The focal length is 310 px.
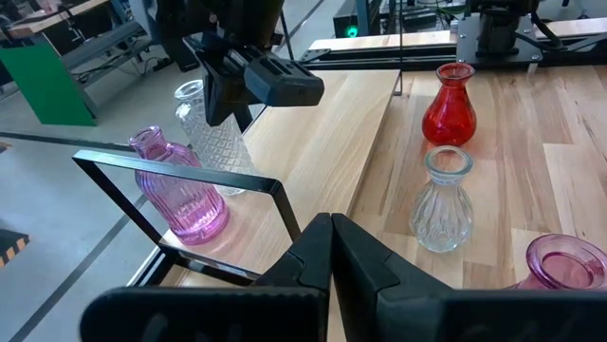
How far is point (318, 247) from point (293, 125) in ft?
1.299

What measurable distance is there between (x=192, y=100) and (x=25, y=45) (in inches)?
129.75

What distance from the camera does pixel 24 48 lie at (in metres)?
2.526

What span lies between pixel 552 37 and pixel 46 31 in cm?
347.8

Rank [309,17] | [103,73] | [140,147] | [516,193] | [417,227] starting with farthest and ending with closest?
1. [309,17]
2. [103,73]
3. [516,193]
4. [417,227]
5. [140,147]

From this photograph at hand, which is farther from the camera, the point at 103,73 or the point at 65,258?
the point at 103,73

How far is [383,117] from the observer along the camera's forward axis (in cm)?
43.3

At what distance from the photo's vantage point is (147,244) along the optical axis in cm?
158.2

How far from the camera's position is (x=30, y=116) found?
3.288 metres

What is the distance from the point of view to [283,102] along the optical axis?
0.209m

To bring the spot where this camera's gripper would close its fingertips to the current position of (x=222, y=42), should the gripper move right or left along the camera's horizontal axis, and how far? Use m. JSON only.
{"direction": "left", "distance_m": 0.074}

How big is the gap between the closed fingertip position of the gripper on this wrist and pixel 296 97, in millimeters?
128

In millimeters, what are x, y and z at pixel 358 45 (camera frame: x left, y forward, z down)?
(-123, 715, -299)

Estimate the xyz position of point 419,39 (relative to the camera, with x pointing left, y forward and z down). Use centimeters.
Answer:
(-25.1, 67.0, -29.4)

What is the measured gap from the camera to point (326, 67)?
64.8cm

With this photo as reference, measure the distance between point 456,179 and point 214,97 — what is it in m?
0.217

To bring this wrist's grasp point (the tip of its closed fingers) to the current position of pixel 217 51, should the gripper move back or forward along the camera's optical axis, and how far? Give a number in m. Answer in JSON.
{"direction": "forward", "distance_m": 0.145}

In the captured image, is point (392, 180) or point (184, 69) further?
point (184, 69)

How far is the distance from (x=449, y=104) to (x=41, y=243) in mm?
2254

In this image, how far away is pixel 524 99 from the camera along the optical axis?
46.2 centimetres

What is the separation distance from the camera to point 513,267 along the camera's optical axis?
0.288 m

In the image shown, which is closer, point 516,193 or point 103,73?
point 516,193

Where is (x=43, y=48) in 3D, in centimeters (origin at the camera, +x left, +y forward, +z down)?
(213.4, 247.3, -101.3)

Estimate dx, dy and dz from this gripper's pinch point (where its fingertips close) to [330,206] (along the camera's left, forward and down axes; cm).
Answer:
(-1.7, 22.4, 1.7)

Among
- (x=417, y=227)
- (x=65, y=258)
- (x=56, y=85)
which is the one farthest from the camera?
(x=56, y=85)

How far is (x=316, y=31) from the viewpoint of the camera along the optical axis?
3.349 meters

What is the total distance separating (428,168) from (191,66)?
11.689 feet
